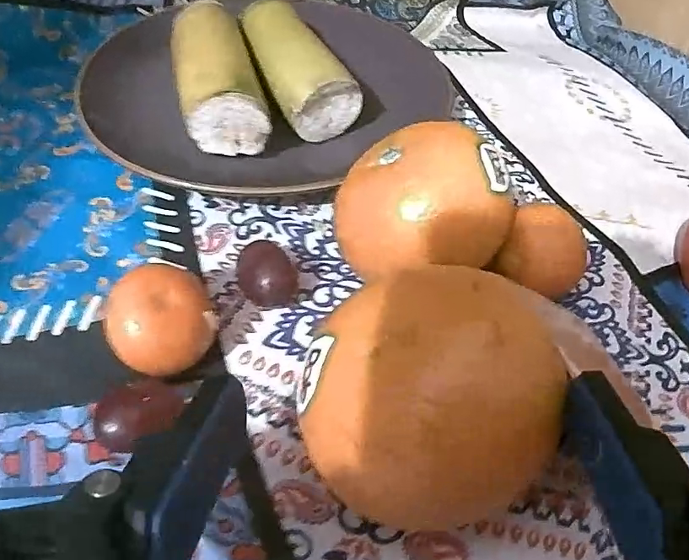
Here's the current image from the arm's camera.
<question>7.9 in: is pixel (241,494) farther than that from the camera?
[1] Yes [2] No</question>
<answer>[2] No</answer>
<question>farther from camera: pixel (495,455) or pixel (59,227)?
[1] pixel (495,455) [2] pixel (59,227)</question>
<answer>[2] pixel (59,227)</answer>
<question>What's the camera depth reading for pixel (407,26)?
[1] 6.8 in [2] 14.5 in</question>
<answer>[2] 14.5 in</answer>
<question>Along the viewing direction, how far away is pixel (535,530)?
[1] 2.8 in [2] 4.9 in</question>
<answer>[2] 4.9 in</answer>
<question>Could you check if pixel (454,182) is closer to the camera than 3.3 in?
[1] No [2] Yes</question>
<answer>[1] No</answer>
<question>What depth would a depth sensor at the camera report for pixel (17,492)?
[1] 4.6 in [2] 3.1 in</question>
<answer>[1] 4.6 in</answer>
<question>Judging from the image, how far is pixel (17,492) from pixel (535,530)?
[1] 34.3 in [2] 5.7 in [3] 10.4 in [4] 18.9 in</question>
<answer>[2] 5.7 in</answer>
